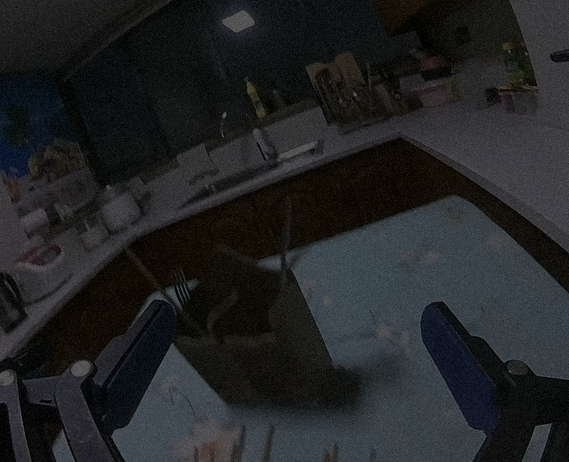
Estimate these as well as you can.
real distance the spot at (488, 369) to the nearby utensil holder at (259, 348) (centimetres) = 23
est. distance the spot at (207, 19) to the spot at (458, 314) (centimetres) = 219
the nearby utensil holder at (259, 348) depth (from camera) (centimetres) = 27
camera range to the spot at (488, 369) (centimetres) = 6
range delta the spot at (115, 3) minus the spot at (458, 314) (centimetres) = 114
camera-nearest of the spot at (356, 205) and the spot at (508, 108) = spot at (508, 108)
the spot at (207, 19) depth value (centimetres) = 170
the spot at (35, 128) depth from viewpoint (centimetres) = 162
